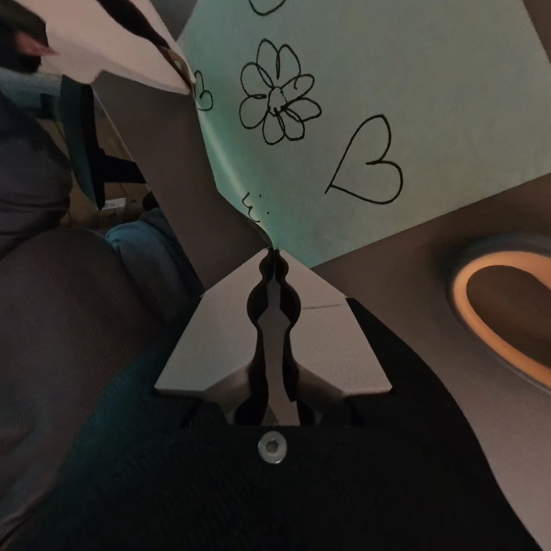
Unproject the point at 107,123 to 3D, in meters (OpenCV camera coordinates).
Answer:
(-1.112, -1.005, 1.648)

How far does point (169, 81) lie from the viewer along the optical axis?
141 millimetres

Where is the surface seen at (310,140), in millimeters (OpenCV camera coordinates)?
(17, -64, 117)

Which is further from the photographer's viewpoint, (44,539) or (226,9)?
(226,9)

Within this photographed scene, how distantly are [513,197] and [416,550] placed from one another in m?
0.097

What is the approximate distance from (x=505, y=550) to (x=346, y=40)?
0.472 ft

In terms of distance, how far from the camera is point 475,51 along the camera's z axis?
75 mm

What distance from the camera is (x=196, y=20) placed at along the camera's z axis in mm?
136

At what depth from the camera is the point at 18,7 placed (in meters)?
0.100

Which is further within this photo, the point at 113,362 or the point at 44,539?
the point at 113,362

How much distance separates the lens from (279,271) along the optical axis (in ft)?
0.415

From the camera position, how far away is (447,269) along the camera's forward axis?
3.92 inches

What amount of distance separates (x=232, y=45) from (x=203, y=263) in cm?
14.6

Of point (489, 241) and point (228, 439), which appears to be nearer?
point (228, 439)

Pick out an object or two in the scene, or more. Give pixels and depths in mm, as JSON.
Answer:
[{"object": "sheet", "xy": [413, 72], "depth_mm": 86}, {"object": "table", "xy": [397, 282], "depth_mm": 114}]

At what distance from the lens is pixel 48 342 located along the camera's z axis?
0.277 m

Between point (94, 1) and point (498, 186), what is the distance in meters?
0.185

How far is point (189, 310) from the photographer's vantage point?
0.298 ft
